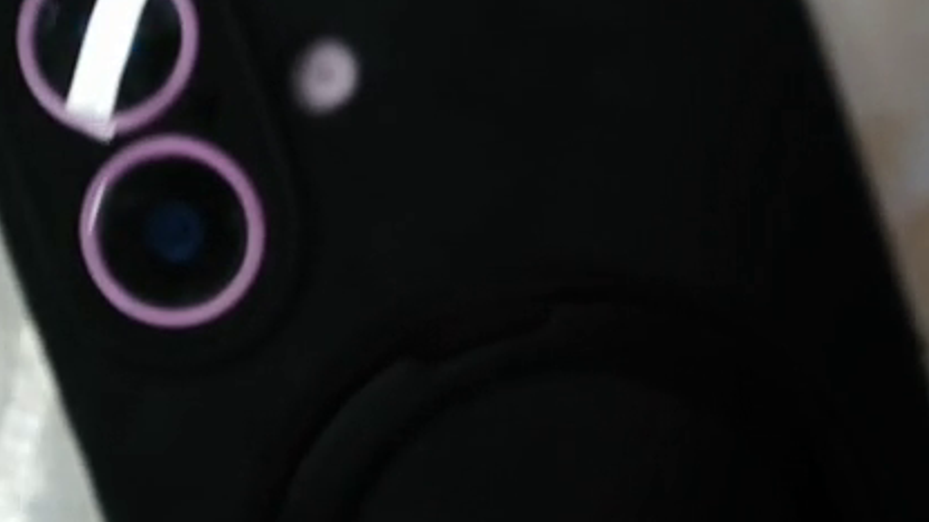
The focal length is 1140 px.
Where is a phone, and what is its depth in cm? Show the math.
Position in the image: (426, 180)
Edges: (75, 430), (861, 168)
Size in pixels = sqrt((861 - 75)**2 + (430 - 168)**2) = 829 px
Real size ~ 7.5 cm
Depth = focal length * real size / size in pixels = 1140 * 7.5 / 829 = 10.3 cm
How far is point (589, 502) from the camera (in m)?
0.097
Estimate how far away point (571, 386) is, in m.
0.096
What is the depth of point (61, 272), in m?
0.094
